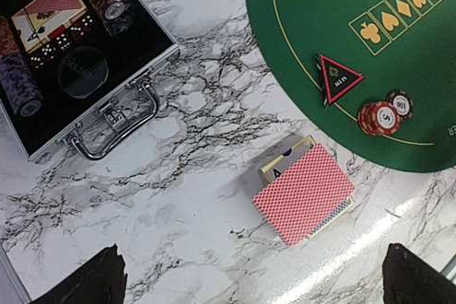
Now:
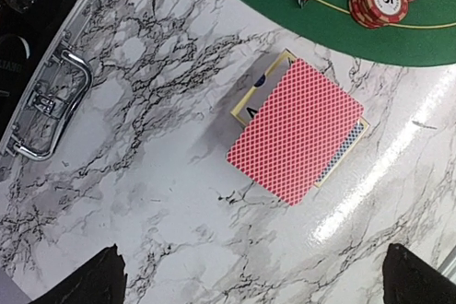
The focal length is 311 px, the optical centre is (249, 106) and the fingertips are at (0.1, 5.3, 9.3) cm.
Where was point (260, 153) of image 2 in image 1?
[278, 202]
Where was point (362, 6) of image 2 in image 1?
[367, 118]
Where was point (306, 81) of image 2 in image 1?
[320, 160]
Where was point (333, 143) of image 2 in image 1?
[328, 207]
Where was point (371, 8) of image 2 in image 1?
[373, 121]
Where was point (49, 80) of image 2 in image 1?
[118, 99]
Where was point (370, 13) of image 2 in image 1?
[372, 124]
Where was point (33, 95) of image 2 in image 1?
[107, 105]
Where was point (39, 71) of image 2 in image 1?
[119, 89]
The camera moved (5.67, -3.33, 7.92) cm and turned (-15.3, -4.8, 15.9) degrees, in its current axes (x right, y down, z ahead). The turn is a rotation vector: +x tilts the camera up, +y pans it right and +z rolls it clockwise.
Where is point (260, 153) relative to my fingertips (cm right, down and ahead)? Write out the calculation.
Same point in image 1: (278, 202)
Lens distortion: small
Without the rotation = (278, 202) rotated by (15.3, 4.8, -15.9) degrees = (316, 103)
Parallax in x = 316 - 260 = 56 px
Pixels from centre = 316 - 249 = 67 px
Depth = (focal length × move right - pixels from centre × move ahead) / parallax = (311 × 5.67 - 67 × 7.92) / 56 = (1763.37 - 530.64) / 56 = 1232.73 / 56 = 22.0 cm
Right of the camera = (x - centre x) × depth / focal length = (260 - 249) × 22.0 / 311 = 0.8 cm
Down from the camera = (y - centre y) × depth / focal length = (153 - 106) × 22.0 / 311 = 3.3 cm
Offset = (right, down, depth) - fingertips = (0.8, 3.3, 22.0) - (0.1, 5.3, 9.3) = (0.7, -2.0, 12.7) cm
Between the fingers? no
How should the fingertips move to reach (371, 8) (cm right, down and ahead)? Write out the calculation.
Same point in image 1: (373, 121)
Lens distortion: too large to triangulate
Depth ≈ 23.4 cm
Right of the camera ≈ 10.0 cm
Down from the camera ≈ -8.1 cm
Offset = (right, down, depth) - fingertips = (10.0, -8.1, 23.4) - (0.1, 5.3, 9.3) = (9.9, -13.4, 14.1) cm
Between the fingers? no
